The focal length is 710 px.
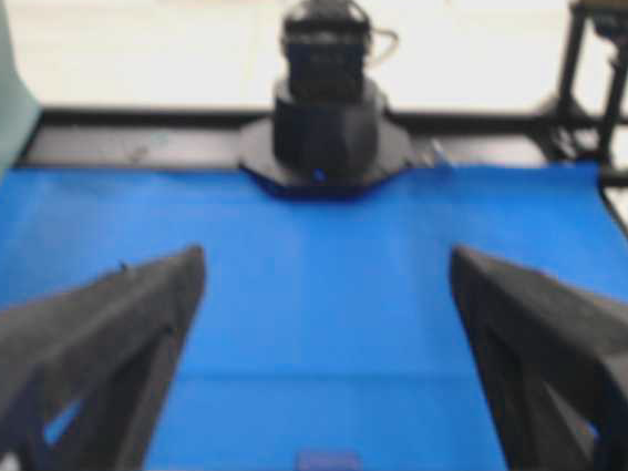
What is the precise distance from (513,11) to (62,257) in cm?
307.0

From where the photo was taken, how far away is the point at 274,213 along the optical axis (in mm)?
737

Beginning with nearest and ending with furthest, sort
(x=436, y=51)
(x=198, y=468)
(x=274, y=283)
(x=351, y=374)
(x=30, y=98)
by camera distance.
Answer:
1. (x=198, y=468)
2. (x=351, y=374)
3. (x=274, y=283)
4. (x=30, y=98)
5. (x=436, y=51)

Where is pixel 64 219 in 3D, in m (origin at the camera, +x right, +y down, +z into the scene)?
(-0.256, -0.016, 0.725)

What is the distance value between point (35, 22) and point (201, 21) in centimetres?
73.3

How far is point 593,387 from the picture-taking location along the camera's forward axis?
3.54 inches

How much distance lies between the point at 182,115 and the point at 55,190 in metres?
0.22

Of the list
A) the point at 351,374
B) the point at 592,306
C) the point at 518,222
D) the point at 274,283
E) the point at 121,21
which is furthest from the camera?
the point at 121,21

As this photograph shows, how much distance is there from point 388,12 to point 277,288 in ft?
9.42

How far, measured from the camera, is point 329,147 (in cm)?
75.6

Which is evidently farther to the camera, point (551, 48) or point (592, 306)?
point (551, 48)

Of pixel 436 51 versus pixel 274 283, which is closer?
pixel 274 283

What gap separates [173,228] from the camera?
0.71 metres

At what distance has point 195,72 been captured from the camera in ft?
8.66

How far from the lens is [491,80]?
8.385ft

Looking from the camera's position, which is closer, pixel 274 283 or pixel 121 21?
pixel 274 283

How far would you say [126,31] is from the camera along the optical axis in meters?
3.05

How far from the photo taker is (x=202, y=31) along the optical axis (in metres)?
3.06

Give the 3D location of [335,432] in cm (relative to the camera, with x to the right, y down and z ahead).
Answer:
(1.5, 13.9, 49.5)

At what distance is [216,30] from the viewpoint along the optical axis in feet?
10.10

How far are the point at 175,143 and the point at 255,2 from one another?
2776mm

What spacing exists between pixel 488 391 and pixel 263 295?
49.3 centimetres

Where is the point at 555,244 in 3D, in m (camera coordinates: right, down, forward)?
(0.238, 0.009, 0.695)
